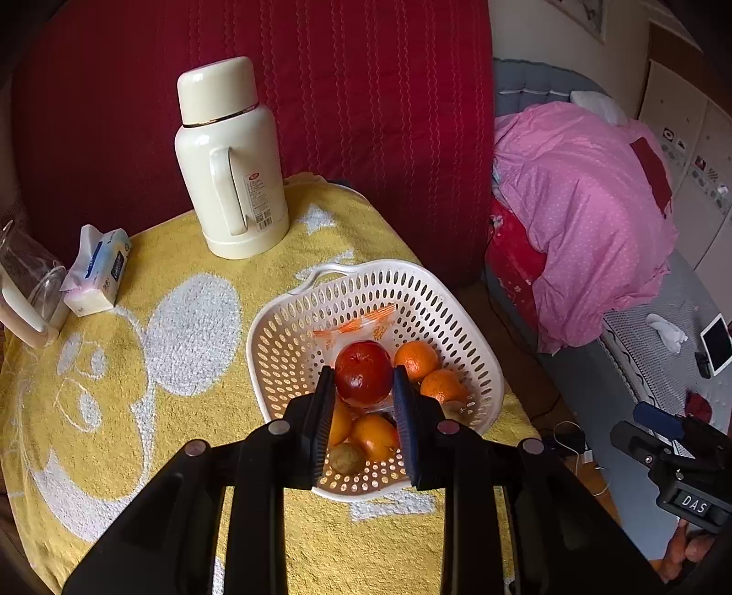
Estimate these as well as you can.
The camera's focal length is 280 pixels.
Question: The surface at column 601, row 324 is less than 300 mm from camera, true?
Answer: nope

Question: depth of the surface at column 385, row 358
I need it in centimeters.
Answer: 11.9 cm

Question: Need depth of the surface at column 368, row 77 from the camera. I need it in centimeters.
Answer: 63.7 cm

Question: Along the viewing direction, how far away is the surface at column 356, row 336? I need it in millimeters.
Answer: 224 mm

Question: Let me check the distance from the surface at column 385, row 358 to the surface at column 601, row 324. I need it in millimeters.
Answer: 1005 mm

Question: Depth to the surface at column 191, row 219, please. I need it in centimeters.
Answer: 37.6 cm

